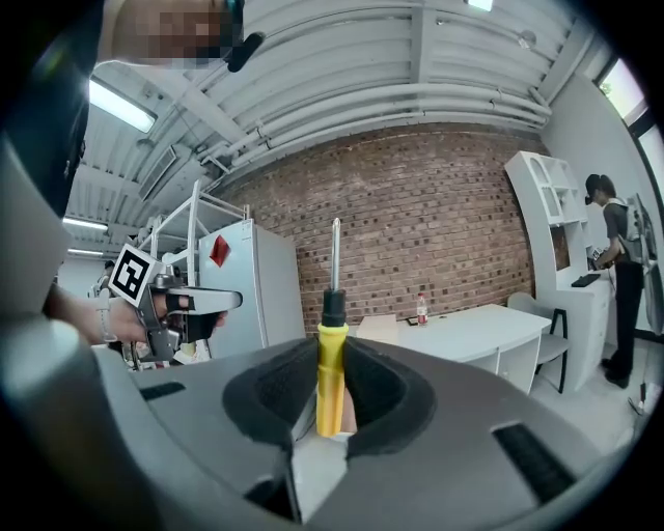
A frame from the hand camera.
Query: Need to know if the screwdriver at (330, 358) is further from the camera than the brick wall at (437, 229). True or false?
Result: false
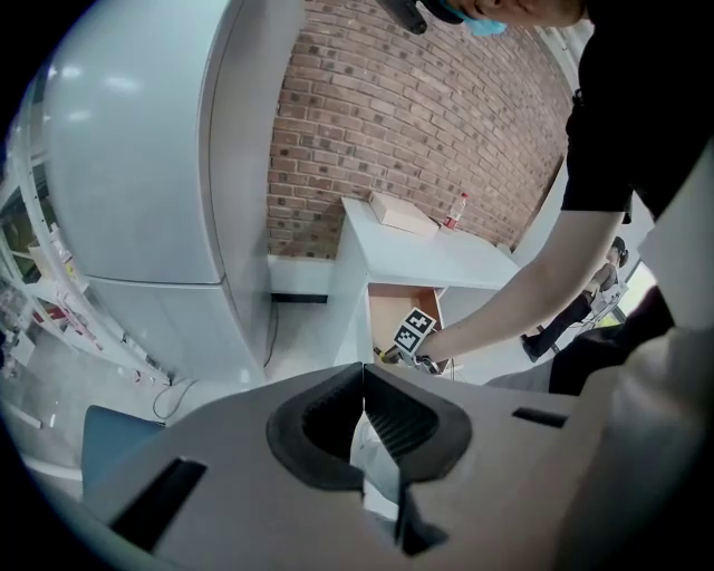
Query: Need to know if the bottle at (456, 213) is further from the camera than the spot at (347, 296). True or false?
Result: true
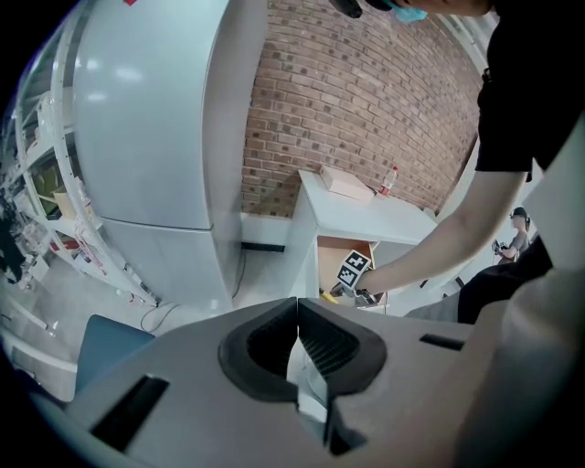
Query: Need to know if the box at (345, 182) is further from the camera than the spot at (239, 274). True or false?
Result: false
